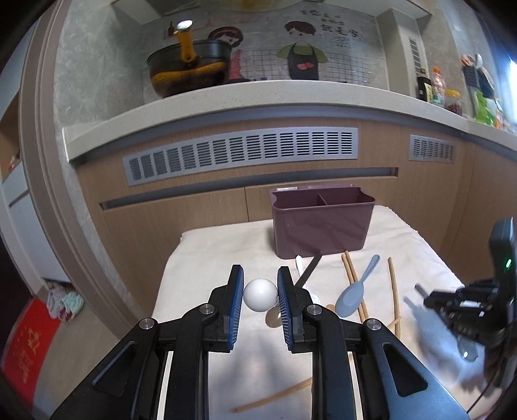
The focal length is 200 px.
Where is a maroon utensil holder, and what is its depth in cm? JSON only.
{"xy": [315, 219], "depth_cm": 31.6}
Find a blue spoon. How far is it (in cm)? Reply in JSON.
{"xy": [349, 301], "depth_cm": 24.2}
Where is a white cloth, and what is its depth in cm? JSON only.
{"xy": [261, 366], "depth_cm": 18.8}
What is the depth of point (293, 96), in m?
0.353
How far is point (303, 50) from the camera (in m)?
0.722
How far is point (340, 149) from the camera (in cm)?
43.2
